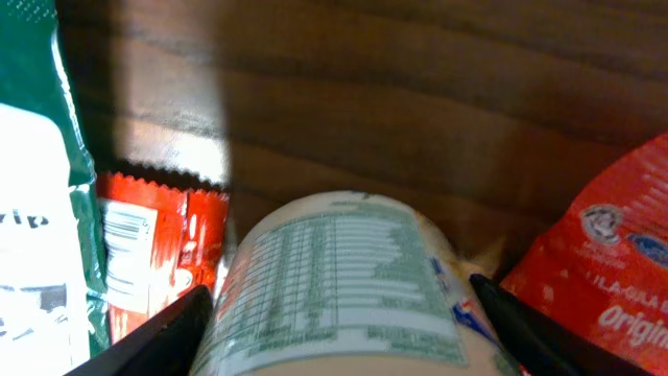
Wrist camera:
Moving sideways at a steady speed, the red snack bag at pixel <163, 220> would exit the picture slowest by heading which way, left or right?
right
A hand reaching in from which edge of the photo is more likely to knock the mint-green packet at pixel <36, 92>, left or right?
left
